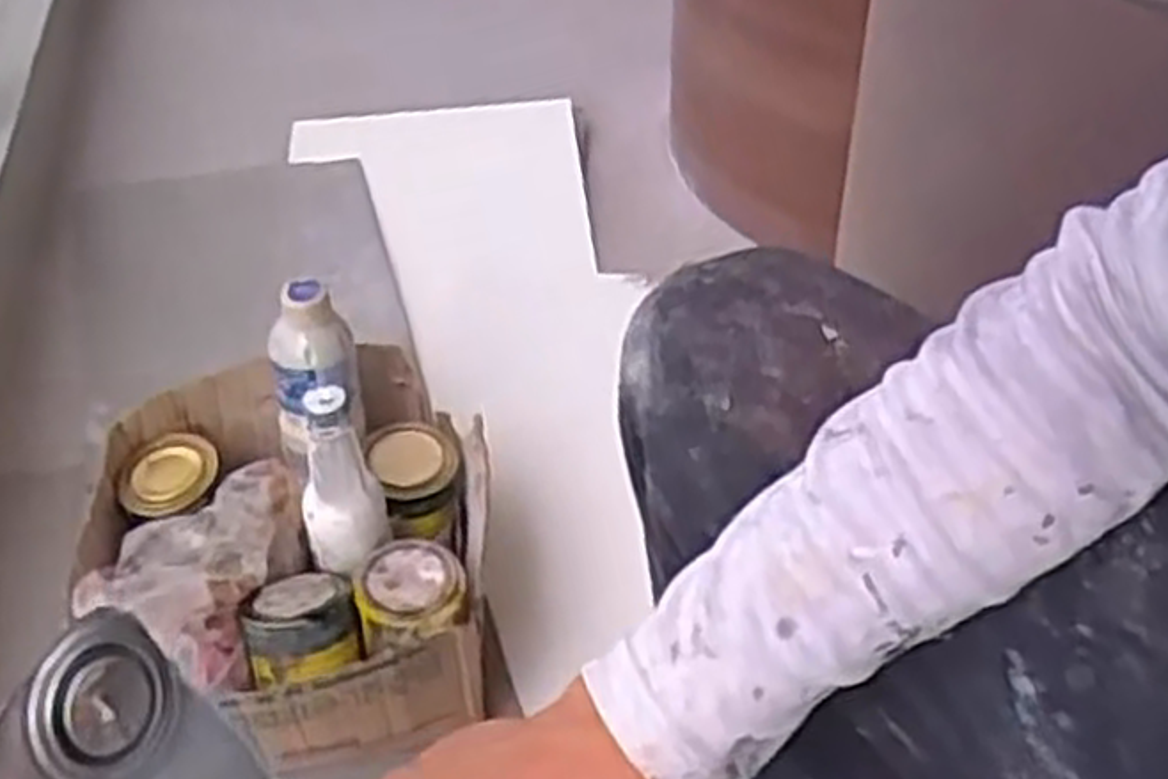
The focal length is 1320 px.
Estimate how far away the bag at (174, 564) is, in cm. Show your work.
Opposite edges: (277, 460), (163, 654)
Actual span ≈ 14.7 cm
Span in pixels = √((277 − 163)² + (654 − 460)²) = 225 px
Distance = focal length × actual span ÷ span in pixels = 1320 × 14.7 ÷ 225 = 86.2 cm
